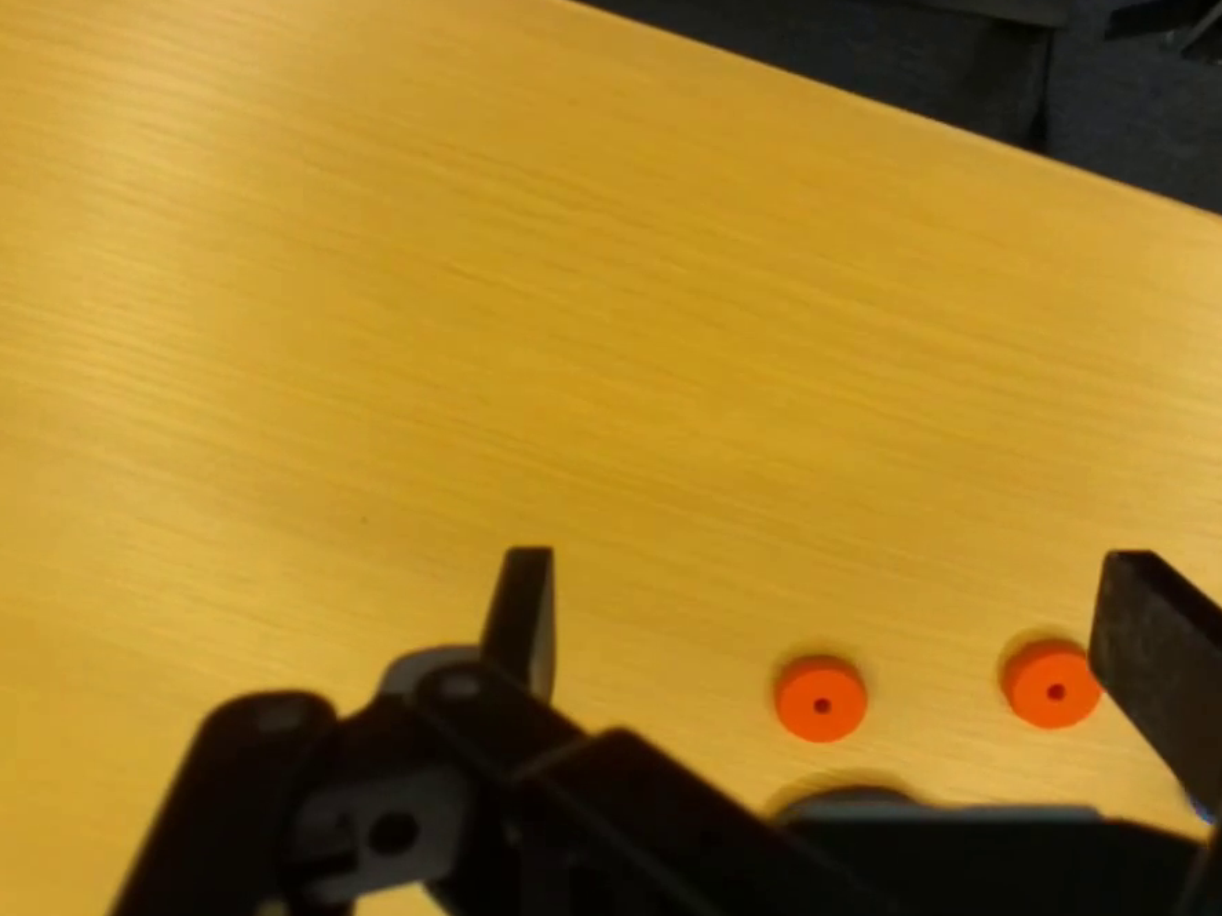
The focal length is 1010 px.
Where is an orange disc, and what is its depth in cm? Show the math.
Location: (820, 692)
Edge pixels: (774, 699), (865, 699)
Size in the image = 865 - 774 = 91 px
Physical size: about 3.7 cm
Distance = focal length * physical size / size in the image = 1010 * 3.7 / 91 = 41.1 cm
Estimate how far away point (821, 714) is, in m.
0.417
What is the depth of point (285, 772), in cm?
9.8
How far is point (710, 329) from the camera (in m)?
0.377
